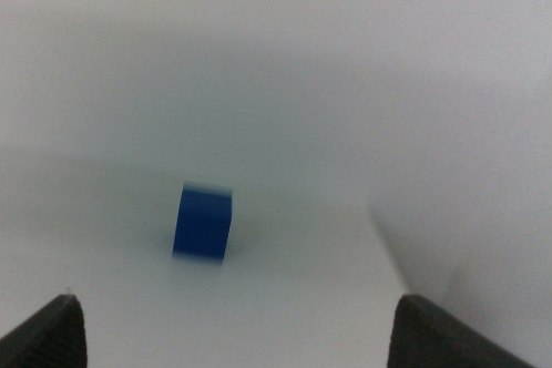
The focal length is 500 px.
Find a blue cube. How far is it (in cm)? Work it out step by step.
Location: (202, 222)
Opposite edges: (198, 257), (209, 189)
Apparent size = sqrt((209 - 198)**2 + (257 - 189)**2) = 69 px
Real size ~ 7.1 cm
Depth = focal length * real size / apparent size = 500 * 7.1 / 69 = 51.4 cm
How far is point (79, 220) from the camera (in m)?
0.527
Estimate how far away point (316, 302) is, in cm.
46.3
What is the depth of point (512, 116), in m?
0.604
